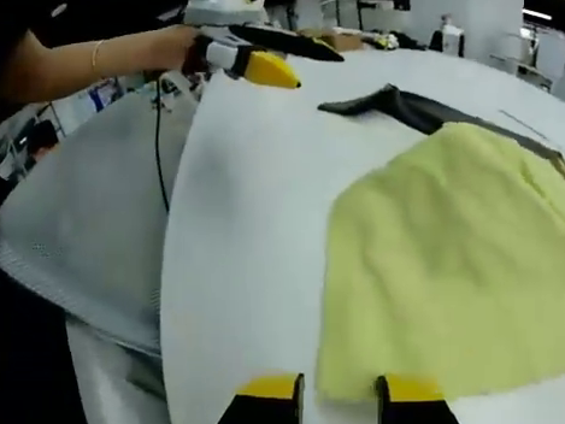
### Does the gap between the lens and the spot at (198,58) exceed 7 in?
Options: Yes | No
Yes

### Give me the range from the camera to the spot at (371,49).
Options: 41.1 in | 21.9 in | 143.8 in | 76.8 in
41.1 in

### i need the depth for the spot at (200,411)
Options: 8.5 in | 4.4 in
4.4 in

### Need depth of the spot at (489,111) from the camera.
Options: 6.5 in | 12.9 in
12.9 in

